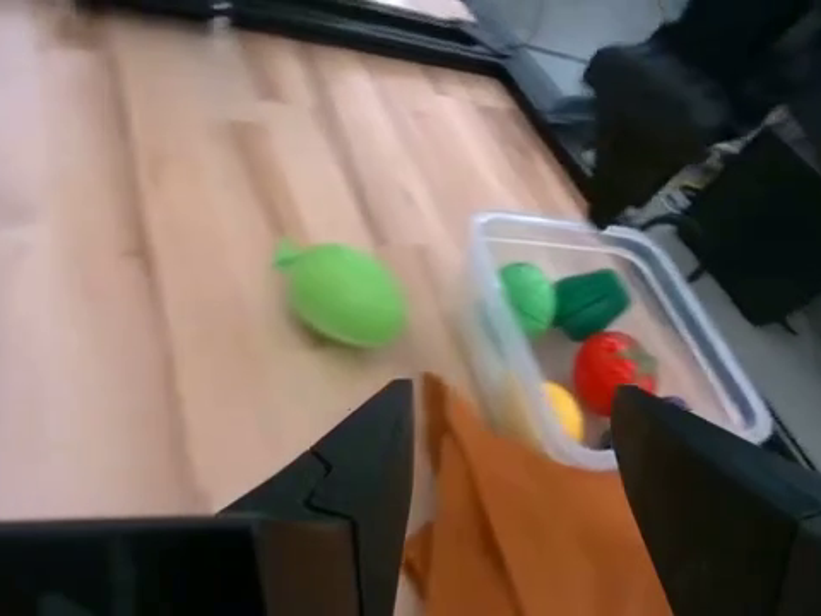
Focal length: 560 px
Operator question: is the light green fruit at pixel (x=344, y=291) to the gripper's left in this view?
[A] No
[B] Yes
[B]
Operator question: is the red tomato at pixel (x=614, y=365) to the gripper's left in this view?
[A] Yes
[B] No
[B]
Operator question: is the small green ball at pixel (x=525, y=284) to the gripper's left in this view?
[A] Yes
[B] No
[B]
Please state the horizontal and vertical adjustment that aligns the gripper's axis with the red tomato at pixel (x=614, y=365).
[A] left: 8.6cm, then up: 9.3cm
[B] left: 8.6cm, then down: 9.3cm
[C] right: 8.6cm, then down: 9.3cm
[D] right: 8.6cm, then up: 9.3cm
[C]
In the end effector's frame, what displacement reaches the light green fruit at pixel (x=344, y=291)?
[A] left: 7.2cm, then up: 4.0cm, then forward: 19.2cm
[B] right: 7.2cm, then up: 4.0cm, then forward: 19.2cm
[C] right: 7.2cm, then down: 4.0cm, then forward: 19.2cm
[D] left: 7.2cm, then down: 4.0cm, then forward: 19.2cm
[D]
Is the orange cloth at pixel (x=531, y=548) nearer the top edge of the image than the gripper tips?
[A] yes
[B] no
[B]
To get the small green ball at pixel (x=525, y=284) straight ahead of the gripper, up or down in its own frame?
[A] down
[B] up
[A]
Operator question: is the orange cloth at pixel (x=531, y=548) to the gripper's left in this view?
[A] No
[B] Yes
[A]
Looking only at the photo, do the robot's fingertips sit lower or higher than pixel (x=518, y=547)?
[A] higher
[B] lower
[A]
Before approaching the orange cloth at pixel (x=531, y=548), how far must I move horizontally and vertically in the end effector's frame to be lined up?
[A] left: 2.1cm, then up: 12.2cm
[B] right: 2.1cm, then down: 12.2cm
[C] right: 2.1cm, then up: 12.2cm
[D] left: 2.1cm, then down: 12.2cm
[B]
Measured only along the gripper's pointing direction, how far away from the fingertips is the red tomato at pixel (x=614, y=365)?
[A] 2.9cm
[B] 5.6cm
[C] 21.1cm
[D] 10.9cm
[C]
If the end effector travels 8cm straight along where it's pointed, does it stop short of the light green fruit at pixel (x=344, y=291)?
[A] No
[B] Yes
[B]
